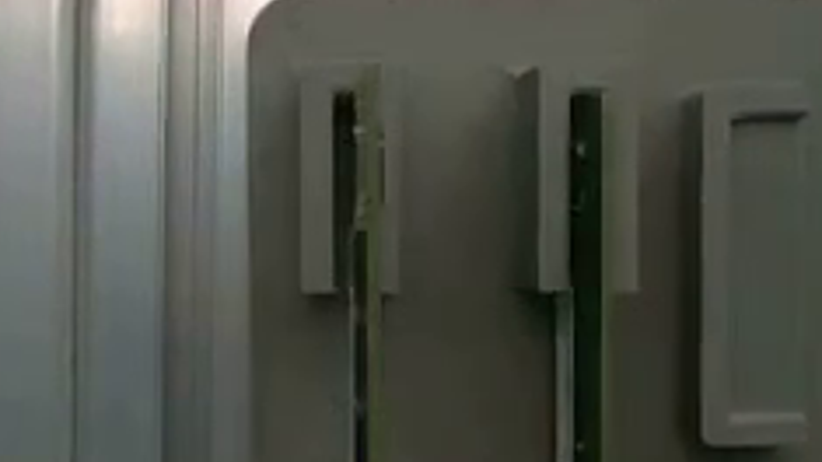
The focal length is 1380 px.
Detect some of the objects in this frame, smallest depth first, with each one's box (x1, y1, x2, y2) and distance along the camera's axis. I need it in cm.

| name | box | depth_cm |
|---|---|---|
| gray plastic holder | [297, 63, 402, 298] | 21.1 |
| gray plastic holder | [514, 66, 637, 294] | 21.1 |
| gray plastic holder | [689, 80, 812, 448] | 22.3 |

